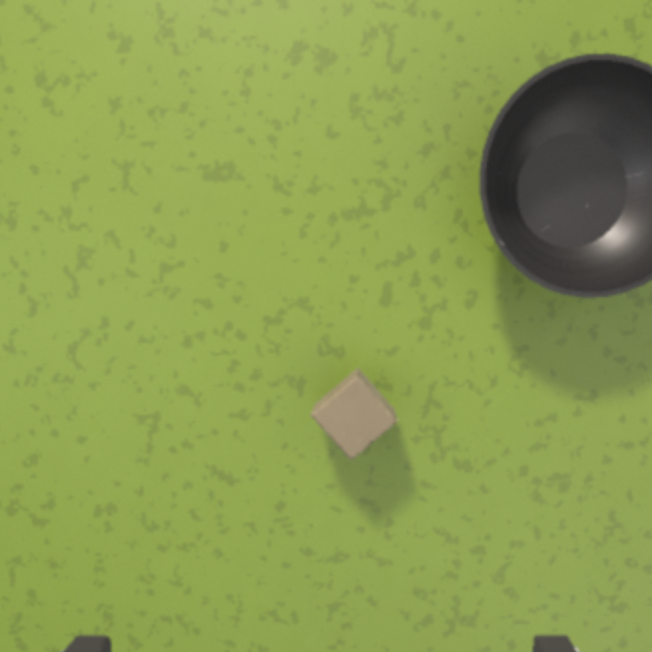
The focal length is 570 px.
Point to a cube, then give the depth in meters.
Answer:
[353, 413], 0.307 meters

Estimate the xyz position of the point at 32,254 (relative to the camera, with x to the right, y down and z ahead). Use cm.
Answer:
(-16.4, -3.9, 34.8)

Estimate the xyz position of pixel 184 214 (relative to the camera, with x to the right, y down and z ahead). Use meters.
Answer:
(-0.078, -0.062, 0.340)

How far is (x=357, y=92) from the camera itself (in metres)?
0.329

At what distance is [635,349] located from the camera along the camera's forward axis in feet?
1.070

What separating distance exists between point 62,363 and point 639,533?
14.31 inches

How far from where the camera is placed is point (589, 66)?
0.287 meters

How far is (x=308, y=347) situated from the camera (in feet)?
1.116

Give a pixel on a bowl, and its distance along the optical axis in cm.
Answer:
[595, 176], 31.8 cm

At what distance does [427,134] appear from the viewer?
328 mm

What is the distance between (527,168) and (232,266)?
176mm

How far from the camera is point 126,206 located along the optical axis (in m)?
0.342

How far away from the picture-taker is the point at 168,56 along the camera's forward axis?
0.335 m

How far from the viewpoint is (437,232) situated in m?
0.331
